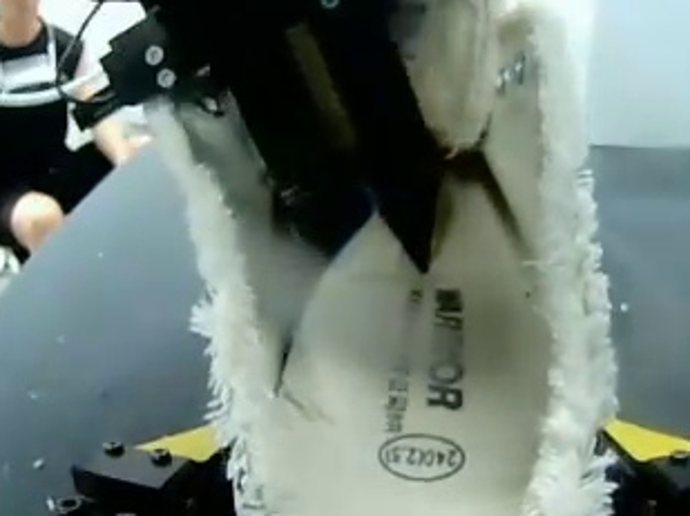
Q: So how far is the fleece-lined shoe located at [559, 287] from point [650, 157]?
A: 27 centimetres
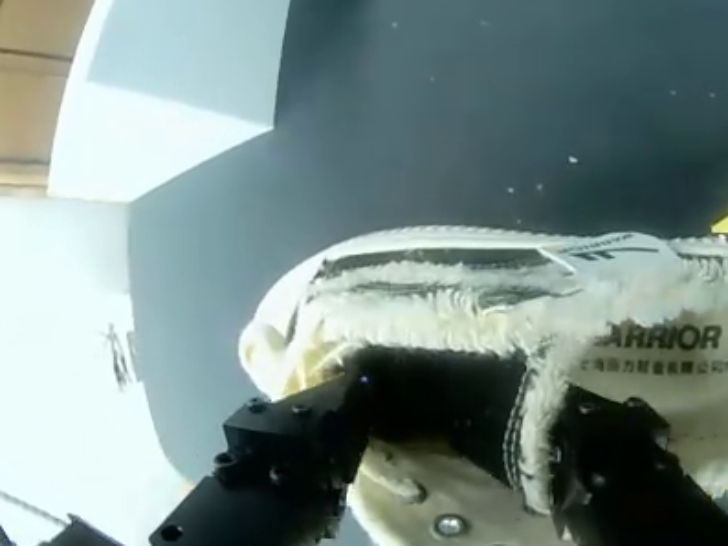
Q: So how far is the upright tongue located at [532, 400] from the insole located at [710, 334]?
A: 8 centimetres
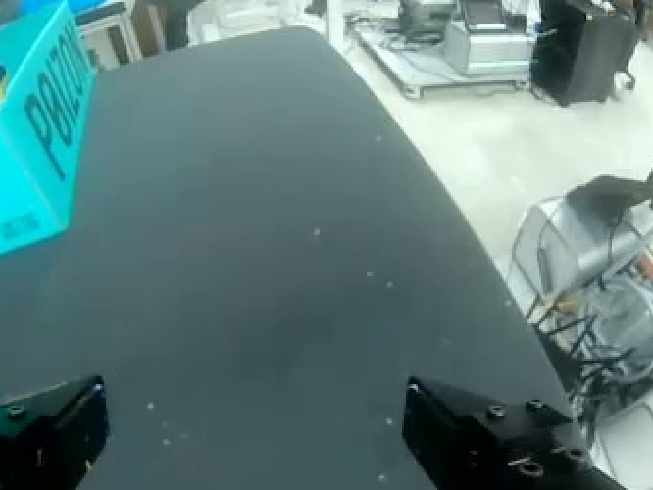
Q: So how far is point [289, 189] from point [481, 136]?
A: 150 centimetres
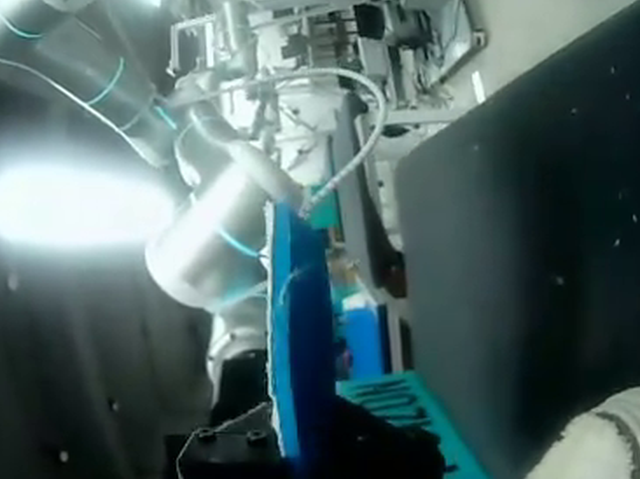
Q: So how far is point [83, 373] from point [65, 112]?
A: 239 centimetres
